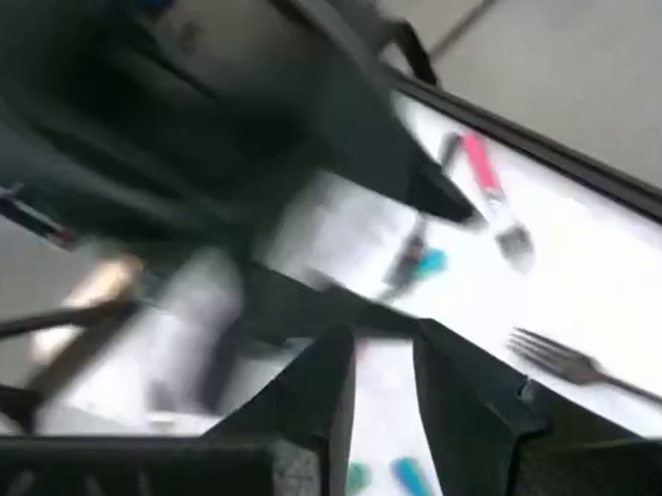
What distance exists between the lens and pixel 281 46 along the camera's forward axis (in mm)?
134

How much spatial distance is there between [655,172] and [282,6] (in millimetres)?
1473

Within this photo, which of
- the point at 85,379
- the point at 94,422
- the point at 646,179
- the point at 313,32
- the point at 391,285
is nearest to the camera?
the point at 313,32

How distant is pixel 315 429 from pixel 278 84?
0.10m

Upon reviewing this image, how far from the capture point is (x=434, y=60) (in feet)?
6.76

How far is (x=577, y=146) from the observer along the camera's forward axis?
1.46m

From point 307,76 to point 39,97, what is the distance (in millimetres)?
76

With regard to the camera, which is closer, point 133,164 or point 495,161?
point 133,164

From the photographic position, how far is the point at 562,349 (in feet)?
1.26

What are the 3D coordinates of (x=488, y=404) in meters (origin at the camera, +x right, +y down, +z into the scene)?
(0.022, 0.022, 0.066)

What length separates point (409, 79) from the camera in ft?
2.13

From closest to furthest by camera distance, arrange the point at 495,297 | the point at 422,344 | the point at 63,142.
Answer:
the point at 422,344 → the point at 63,142 → the point at 495,297

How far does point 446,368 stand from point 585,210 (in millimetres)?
419

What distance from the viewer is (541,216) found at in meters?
0.46

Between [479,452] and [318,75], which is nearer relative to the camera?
[479,452]

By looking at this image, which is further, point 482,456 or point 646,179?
point 646,179

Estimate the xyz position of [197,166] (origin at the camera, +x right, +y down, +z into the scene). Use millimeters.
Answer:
(-46, -29, 168)

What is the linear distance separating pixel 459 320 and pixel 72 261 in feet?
9.60

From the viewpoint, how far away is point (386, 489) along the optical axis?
16.02 inches

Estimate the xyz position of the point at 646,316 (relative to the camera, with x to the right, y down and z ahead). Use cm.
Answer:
(24.5, 5.3, 36.8)

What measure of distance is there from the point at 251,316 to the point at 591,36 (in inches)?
75.33

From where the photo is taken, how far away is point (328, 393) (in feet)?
0.23

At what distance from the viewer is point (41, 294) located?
112.46 inches
